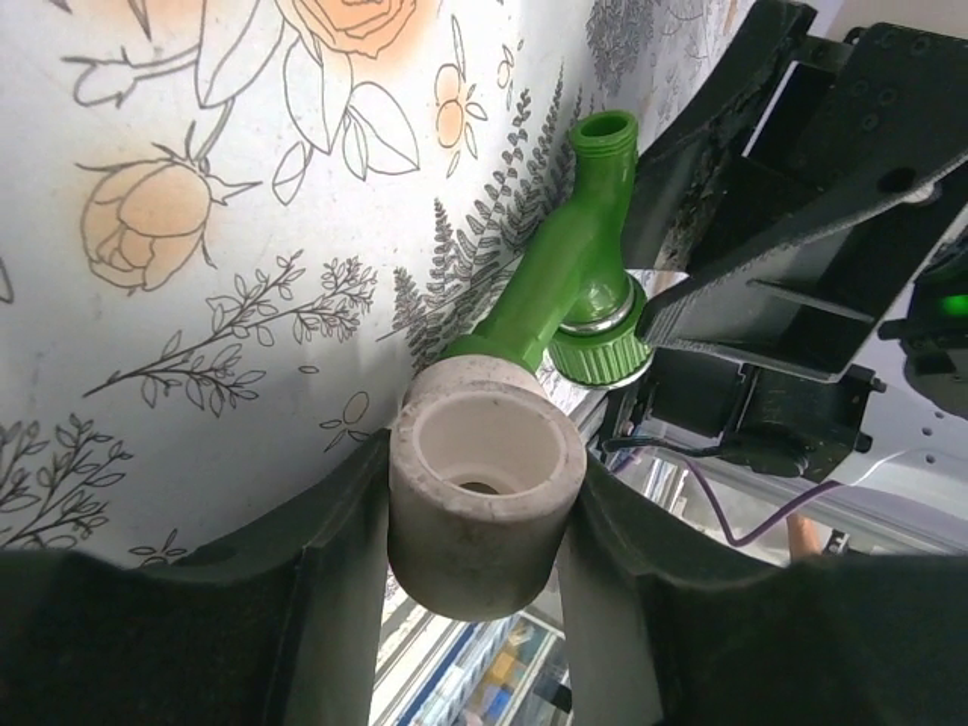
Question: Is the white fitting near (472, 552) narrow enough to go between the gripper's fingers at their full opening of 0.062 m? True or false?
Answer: True.

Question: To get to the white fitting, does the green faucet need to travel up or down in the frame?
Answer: Down.

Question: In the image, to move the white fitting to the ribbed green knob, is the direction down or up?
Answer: Up.

